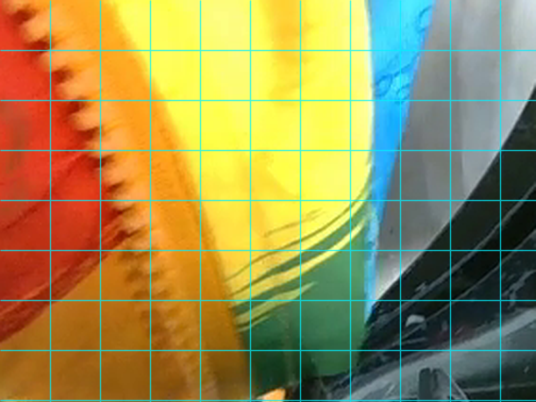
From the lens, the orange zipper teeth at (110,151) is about 3.9 inches away.
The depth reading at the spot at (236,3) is 4.0 inches.
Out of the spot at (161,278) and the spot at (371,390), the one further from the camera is the spot at (371,390).
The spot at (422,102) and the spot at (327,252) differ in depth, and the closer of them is the spot at (327,252).
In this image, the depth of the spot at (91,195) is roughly 4.0 inches.
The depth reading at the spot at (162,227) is 4.2 inches.
